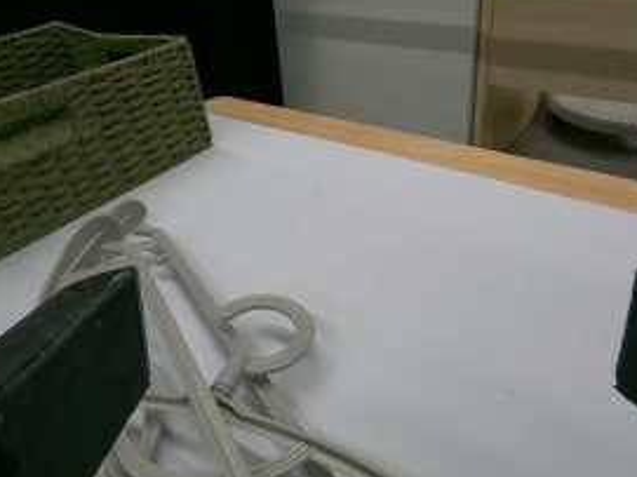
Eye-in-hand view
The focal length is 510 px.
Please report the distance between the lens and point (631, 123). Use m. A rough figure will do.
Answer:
1.62
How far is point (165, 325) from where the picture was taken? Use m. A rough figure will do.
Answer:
0.32
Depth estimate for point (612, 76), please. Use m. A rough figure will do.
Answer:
1.26
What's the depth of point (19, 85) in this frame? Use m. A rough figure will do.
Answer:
0.65
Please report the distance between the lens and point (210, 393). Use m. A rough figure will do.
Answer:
0.27
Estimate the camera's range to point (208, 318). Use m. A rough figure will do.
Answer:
0.35
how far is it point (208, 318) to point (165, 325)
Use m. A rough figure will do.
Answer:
0.03
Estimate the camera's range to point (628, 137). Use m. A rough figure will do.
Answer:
1.74
